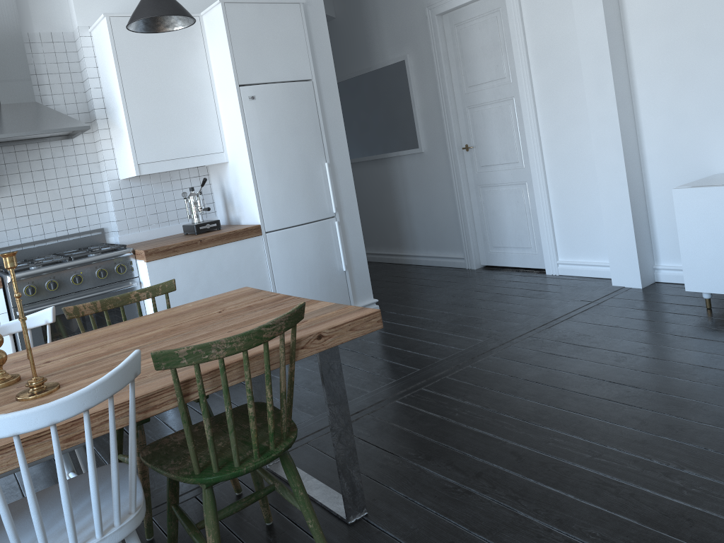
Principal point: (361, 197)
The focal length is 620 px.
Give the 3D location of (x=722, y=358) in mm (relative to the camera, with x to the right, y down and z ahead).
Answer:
(1700, 759, 2939)

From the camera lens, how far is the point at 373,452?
259 centimetres

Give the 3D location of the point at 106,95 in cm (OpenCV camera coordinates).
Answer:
(-174, -69, 423)

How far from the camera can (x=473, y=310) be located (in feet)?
14.6

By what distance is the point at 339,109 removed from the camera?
4.65 m

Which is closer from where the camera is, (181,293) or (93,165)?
(181,293)

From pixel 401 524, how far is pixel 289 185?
8.44ft

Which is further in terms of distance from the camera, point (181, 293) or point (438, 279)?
point (438, 279)

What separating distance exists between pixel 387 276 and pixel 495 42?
2.43 m

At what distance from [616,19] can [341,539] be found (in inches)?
145

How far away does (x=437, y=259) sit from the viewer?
6.21 m

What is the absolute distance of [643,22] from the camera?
415cm

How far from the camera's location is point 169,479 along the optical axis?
1932 millimetres

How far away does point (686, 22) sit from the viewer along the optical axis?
3.93 m

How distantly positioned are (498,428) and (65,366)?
5.59ft

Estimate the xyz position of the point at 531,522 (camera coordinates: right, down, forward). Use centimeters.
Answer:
(53, 102, 196)

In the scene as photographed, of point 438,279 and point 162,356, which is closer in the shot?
point 162,356

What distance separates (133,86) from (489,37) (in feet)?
9.57

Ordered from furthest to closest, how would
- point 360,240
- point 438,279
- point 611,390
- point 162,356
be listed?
point 438,279, point 360,240, point 611,390, point 162,356

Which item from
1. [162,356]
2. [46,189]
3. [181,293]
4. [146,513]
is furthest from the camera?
[46,189]

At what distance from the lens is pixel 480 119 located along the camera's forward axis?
18.1 feet

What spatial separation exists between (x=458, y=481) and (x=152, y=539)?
3.66ft

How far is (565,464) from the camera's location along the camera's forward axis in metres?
2.25
